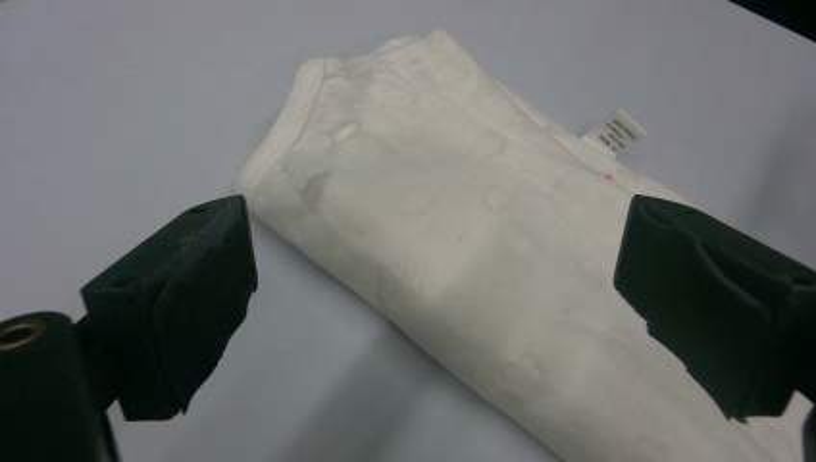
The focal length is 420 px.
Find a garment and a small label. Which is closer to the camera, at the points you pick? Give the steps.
Garment: at (426, 185), depth: about 15.8 cm
Small label: at (618, 131), depth: about 20.8 cm
Comparison: 15.8 < 20.8
Closer: garment
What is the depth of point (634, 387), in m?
0.13
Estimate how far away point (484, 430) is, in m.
0.14
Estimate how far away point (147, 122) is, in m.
0.19
